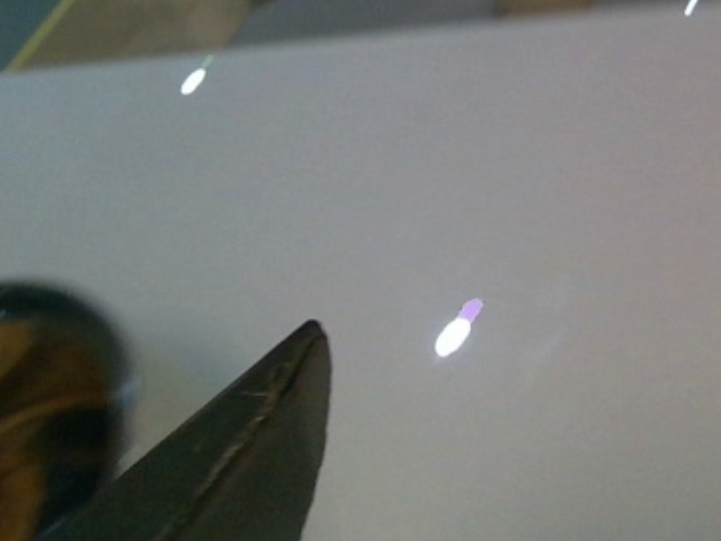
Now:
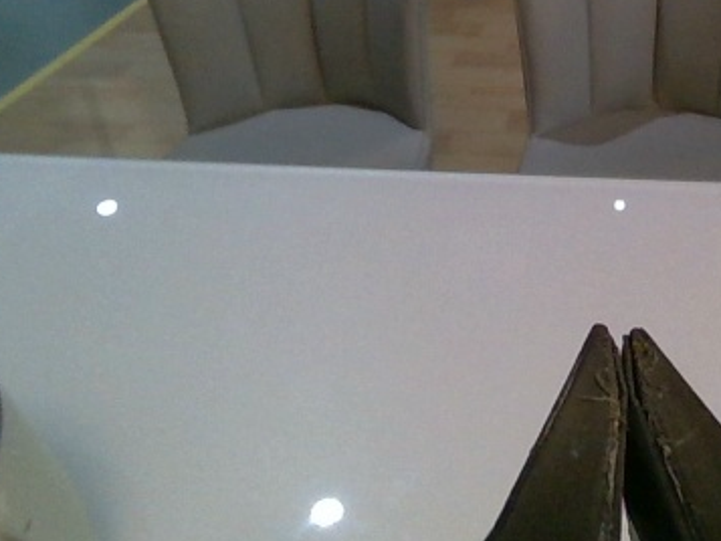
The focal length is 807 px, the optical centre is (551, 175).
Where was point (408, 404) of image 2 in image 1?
[522, 274]
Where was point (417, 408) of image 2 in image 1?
[531, 277]
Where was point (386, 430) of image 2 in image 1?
[505, 304]
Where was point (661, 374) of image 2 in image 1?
on the gripper
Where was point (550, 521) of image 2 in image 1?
on the gripper
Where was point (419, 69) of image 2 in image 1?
out of view
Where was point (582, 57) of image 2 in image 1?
out of view
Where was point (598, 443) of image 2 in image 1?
on the gripper
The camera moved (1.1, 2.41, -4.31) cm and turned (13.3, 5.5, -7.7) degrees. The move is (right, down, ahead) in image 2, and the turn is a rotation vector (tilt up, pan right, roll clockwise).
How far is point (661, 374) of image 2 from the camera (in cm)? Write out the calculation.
Same point in image 1: it moves with the camera, so can't triangulate
Estimated depth ≈ 8.9 cm
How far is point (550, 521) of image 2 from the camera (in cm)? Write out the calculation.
Same point in image 1: it moves with the camera, so can't triangulate
Estimated depth ≈ 6.8 cm
